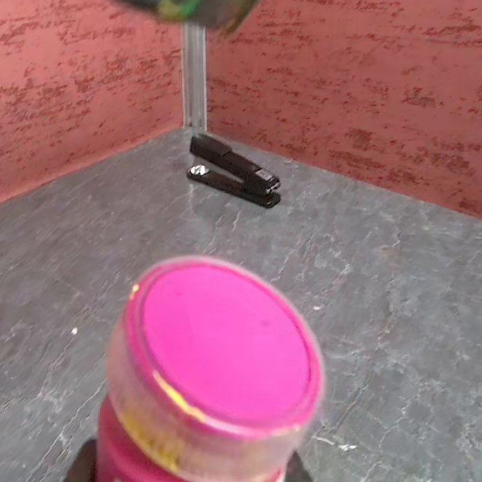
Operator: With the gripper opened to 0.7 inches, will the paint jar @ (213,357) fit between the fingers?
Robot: no
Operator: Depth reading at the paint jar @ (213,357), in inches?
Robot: roughly 2.6 inches
